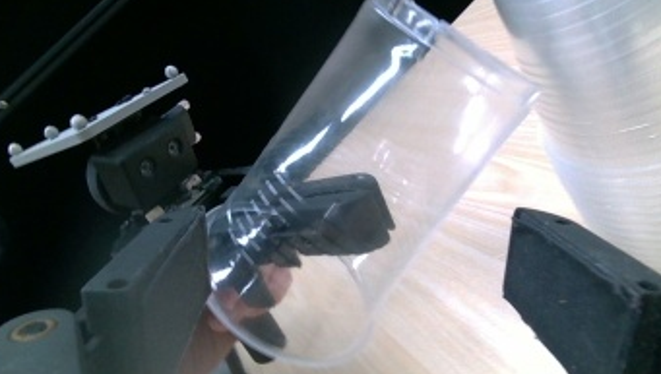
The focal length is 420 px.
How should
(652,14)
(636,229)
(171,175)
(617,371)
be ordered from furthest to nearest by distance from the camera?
1. (171,175)
2. (636,229)
3. (652,14)
4. (617,371)

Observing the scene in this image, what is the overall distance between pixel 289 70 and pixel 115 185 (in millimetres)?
1060

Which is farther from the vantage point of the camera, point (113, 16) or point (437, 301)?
point (113, 16)

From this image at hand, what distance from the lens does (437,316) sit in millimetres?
267

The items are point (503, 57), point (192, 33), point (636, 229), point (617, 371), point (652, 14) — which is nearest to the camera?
point (617, 371)

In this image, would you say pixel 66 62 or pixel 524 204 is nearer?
pixel 524 204

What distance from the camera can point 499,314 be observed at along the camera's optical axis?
0.790ft

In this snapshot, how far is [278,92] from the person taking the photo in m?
1.19

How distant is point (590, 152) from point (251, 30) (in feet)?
3.67

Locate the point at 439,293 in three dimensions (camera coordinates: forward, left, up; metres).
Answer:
(0.280, -0.072, -0.071)

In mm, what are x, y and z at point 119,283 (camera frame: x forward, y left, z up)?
(65, 34, -15)

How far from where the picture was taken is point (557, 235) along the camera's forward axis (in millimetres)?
83

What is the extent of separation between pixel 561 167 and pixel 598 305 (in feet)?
0.37

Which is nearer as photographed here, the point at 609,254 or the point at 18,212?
the point at 609,254

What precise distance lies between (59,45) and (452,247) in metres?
1.07

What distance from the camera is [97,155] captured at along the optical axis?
18.3 centimetres

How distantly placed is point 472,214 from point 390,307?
91 millimetres

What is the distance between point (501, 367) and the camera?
0.22 metres

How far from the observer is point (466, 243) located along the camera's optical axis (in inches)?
11.65

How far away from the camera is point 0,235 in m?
0.93

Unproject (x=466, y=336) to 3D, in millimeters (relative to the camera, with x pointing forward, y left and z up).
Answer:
(245, -79, -87)

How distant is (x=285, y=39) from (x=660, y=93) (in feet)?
3.75

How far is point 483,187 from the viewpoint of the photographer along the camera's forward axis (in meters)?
0.33
